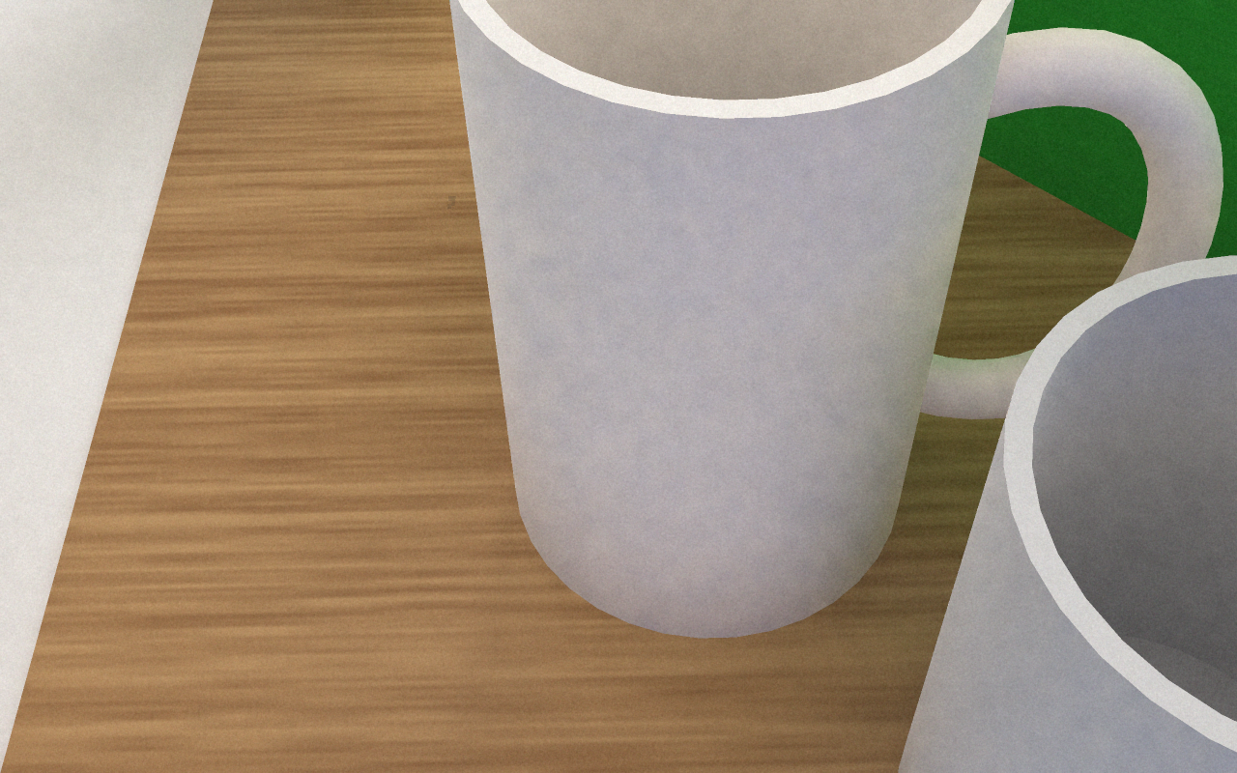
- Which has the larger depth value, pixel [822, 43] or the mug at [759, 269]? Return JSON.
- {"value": "pixel [822, 43]"}
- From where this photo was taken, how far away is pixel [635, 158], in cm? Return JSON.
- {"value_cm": 16.0}
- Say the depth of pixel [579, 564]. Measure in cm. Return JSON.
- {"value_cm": 23.8}
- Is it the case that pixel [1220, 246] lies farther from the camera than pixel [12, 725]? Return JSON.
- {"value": true}
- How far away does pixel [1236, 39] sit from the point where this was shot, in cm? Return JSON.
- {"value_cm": 25.3}
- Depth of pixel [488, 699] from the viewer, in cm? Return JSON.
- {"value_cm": 23.4}
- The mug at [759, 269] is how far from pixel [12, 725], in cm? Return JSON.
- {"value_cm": 14.9}
